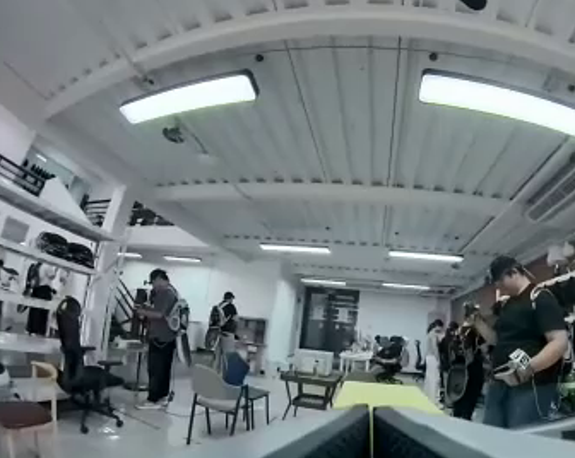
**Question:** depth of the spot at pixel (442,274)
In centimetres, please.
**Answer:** It's roughly 397.5 cm from the lens.

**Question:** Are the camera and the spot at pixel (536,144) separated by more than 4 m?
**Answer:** no

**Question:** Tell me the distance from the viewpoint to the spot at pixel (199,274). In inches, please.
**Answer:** Depth: 216.8 in.

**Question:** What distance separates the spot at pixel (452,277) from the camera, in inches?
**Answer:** Somewhere near 160.4 in.

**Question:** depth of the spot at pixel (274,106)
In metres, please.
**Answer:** About 2.268 m.

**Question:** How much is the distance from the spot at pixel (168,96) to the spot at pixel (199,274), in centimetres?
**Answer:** Approximately 423.7 cm.

